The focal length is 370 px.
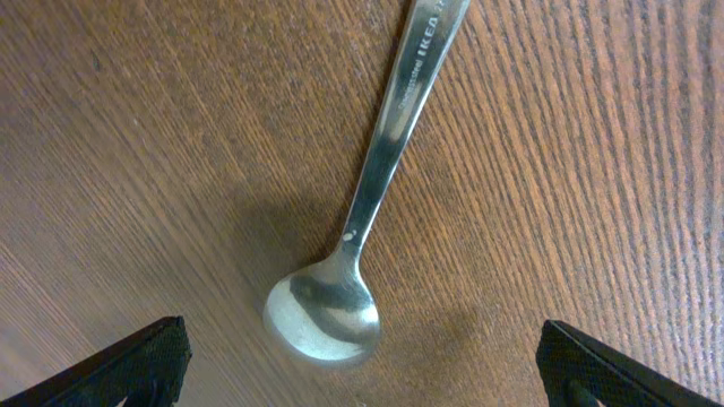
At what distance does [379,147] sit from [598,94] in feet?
0.195

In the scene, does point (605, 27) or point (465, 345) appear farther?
point (465, 345)

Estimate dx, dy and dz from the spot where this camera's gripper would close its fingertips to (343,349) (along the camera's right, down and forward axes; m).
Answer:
(-0.006, 0.023, 0.049)

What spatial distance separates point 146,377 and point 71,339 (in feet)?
0.457

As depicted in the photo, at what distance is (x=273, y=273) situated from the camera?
0.450 ft

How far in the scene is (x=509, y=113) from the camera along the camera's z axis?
0.100m

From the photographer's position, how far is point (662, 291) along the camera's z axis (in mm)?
112

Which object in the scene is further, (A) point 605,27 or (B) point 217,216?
(B) point 217,216

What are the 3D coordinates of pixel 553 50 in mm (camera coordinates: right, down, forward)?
(50, -39, 93)

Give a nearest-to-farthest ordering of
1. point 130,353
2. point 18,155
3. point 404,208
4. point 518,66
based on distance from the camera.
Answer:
point 130,353 < point 518,66 < point 404,208 < point 18,155

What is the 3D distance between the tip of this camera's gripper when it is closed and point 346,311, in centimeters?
4.2

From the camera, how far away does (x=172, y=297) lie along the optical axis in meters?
0.152

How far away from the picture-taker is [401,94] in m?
0.102

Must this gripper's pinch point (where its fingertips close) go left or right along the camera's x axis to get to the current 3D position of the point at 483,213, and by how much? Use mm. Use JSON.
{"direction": "right", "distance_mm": 39}

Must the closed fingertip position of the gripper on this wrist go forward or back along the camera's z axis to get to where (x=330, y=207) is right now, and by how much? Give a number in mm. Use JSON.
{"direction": "forward", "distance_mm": 27}

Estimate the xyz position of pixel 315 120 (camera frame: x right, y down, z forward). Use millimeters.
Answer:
(-13, -25, 111)

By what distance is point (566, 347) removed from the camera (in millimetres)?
82

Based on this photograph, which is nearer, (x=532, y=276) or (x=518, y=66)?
(x=518, y=66)

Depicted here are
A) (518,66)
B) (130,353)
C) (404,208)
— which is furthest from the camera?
(404,208)

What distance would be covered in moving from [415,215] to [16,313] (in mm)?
199

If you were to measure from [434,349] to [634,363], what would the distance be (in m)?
0.077

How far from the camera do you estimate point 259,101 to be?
11.2cm

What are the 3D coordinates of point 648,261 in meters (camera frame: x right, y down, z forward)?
(0.087, 0.018, 0.109)

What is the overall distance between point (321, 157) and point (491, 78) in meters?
0.054

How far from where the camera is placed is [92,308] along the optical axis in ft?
0.540

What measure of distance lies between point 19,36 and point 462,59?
0.459 ft

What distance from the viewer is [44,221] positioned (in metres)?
0.149
